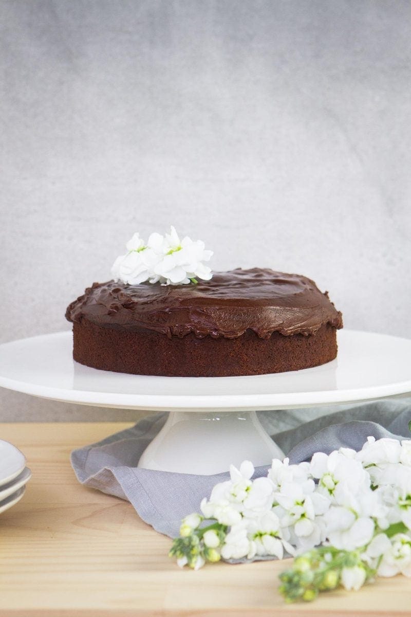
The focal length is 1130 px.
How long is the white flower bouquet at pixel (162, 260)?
About 7.7 centimetres.
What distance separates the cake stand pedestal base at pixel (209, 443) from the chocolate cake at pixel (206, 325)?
About 9.2 centimetres.
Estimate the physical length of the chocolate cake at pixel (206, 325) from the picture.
About 20.3 centimetres.
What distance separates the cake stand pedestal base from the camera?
About 85.1 centimetres.
